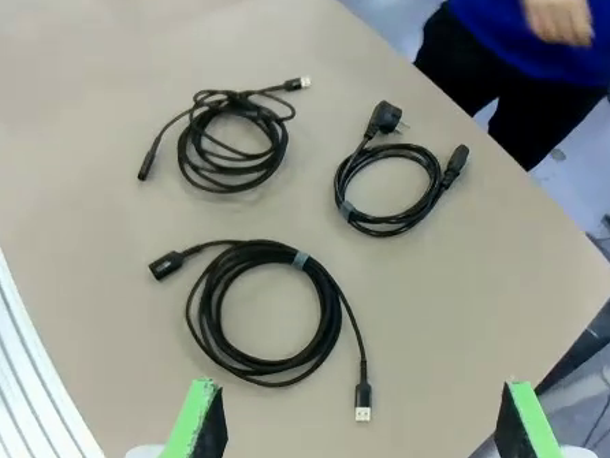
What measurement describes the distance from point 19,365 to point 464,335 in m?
0.537

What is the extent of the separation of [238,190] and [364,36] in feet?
1.159

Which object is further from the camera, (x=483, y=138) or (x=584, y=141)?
(x=584, y=141)

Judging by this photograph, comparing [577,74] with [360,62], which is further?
[577,74]

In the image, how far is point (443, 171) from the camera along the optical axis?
59.4 centimetres

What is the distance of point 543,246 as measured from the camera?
0.560m

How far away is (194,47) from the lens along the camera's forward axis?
0.660 meters

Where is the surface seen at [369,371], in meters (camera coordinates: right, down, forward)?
(0.061, 0.134, 0.455)

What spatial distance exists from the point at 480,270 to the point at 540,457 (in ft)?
1.506

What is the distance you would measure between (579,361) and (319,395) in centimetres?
98.1

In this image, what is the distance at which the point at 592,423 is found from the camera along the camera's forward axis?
1299 mm

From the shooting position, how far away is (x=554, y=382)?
4.027ft

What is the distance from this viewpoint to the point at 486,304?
1.667 feet

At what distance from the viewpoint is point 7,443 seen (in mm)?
494

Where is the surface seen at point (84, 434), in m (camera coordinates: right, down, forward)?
(-0.268, 0.237, 0.518)

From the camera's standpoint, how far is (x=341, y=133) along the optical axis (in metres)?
0.604

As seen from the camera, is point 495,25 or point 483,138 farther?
point 495,25
